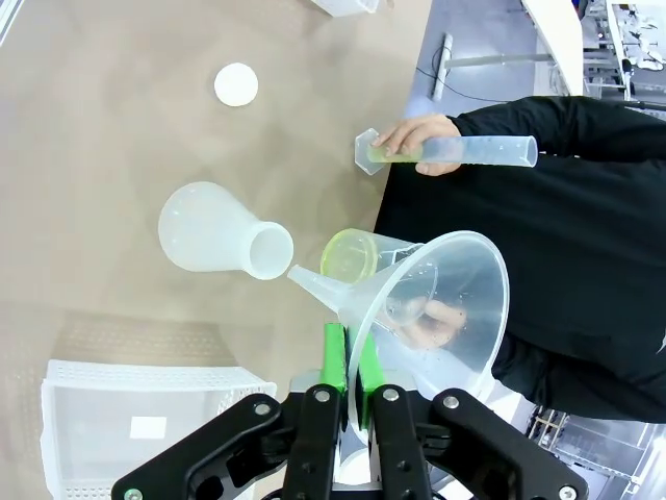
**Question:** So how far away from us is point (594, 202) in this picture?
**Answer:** 44.4 centimetres.

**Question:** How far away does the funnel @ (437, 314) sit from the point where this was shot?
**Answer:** Roughly 18.8 centimetres.

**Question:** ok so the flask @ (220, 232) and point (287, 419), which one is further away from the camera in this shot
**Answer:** Probably the flask @ (220, 232).

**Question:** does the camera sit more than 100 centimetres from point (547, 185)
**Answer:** No

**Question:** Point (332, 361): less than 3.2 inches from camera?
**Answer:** No

